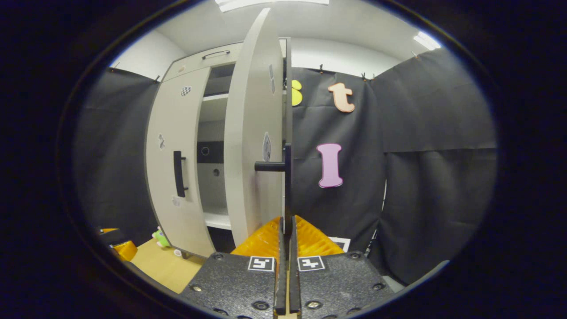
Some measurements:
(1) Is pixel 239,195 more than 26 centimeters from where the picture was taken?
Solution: No
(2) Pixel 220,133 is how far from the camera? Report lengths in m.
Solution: 0.658 meters
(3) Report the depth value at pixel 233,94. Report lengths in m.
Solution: 0.101 meters
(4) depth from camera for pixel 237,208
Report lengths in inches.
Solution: 4.2 inches
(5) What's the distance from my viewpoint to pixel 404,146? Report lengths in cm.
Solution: 64.7 centimeters
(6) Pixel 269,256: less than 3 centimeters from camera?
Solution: No
